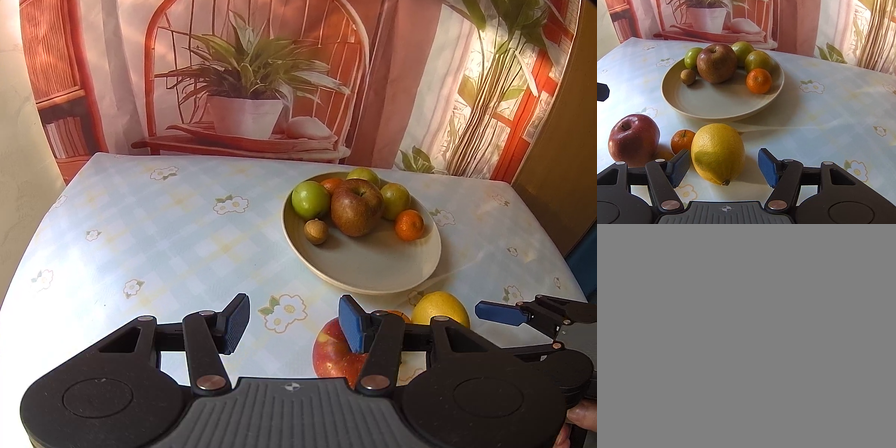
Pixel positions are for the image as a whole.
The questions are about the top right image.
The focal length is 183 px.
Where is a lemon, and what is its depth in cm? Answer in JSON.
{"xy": [717, 153], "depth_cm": 15.6}
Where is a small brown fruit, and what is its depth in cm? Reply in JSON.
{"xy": [688, 77], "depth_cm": 29.4}
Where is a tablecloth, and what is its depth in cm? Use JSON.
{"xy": [830, 114], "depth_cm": 23.5}
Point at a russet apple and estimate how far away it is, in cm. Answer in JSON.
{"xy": [717, 63], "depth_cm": 26.1}
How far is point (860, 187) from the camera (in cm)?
5.7
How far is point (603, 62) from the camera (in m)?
0.460
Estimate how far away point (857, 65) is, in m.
0.410
